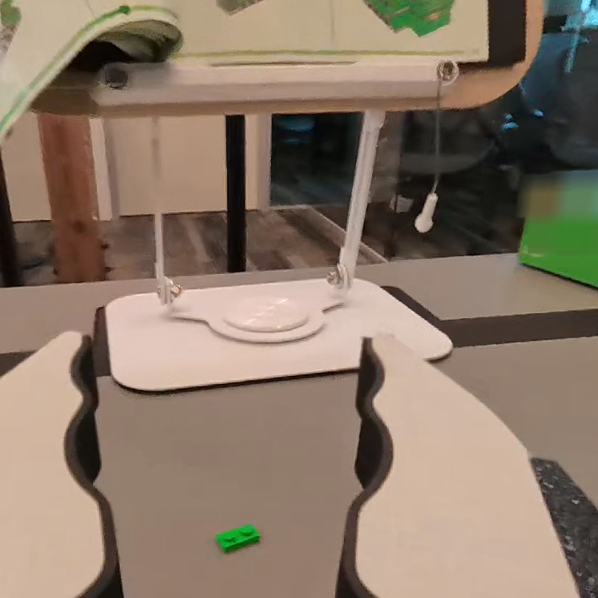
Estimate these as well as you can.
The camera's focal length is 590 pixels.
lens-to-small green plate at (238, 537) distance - 0.23 m
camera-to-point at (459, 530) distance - 0.08 m
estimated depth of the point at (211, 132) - 3.77 m
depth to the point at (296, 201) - 4.15 m
